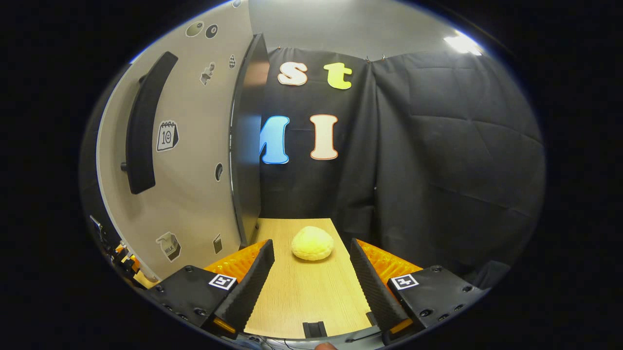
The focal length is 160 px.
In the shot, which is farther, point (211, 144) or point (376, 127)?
point (376, 127)

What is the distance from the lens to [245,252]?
0.371 ft

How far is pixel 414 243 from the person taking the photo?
71.3 centimetres

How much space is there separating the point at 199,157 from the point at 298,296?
1.537 ft

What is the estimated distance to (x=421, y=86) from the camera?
0.604 meters

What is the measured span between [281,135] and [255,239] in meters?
0.612

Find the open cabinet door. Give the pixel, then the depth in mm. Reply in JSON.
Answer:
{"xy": [194, 146], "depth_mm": 200}

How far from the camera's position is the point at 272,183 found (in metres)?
0.852

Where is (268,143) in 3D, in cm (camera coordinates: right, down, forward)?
(-23.2, -21.3, 79.2)

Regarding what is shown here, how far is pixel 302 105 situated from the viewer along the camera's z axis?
33.37 inches

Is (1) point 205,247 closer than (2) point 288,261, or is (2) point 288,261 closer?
(1) point 205,247

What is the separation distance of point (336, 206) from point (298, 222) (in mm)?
273

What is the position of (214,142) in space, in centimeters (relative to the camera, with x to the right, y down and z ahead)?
(-20.1, -8.6, 26.8)

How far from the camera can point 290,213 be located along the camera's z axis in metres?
0.912

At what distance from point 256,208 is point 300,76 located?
95.4cm

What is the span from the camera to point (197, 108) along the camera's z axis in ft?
0.585

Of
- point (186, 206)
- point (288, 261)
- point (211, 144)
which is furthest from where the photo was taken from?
point (288, 261)

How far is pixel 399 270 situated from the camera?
79mm
